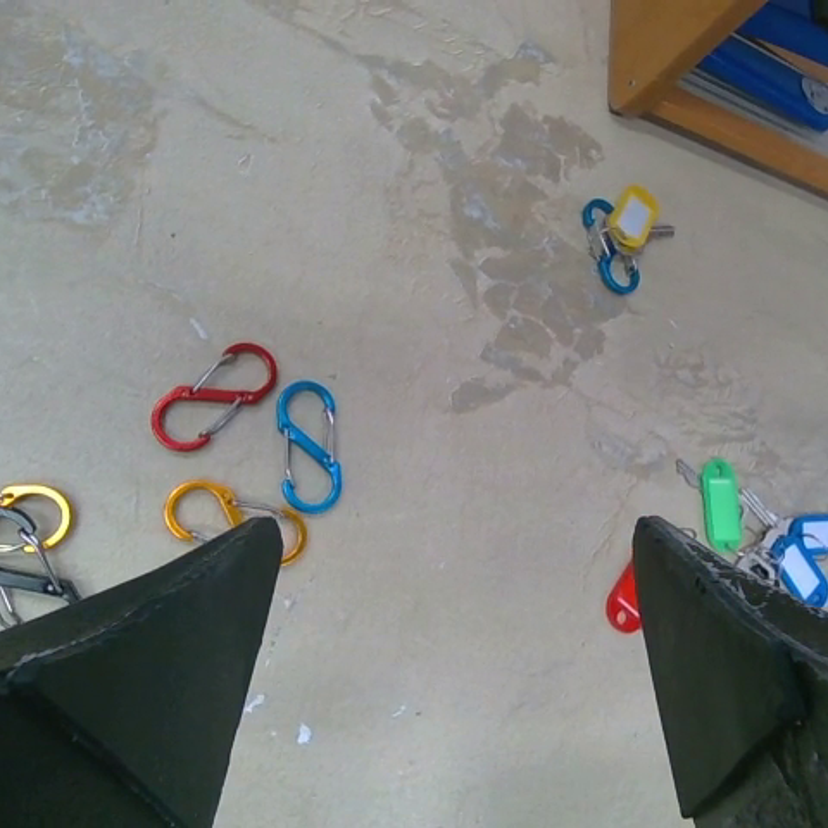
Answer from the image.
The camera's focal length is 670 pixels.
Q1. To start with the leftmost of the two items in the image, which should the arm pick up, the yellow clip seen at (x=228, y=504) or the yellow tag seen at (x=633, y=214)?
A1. the yellow clip

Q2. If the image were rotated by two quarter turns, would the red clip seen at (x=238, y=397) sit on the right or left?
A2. right

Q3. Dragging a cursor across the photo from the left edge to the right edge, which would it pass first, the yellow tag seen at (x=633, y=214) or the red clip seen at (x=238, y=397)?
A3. the red clip

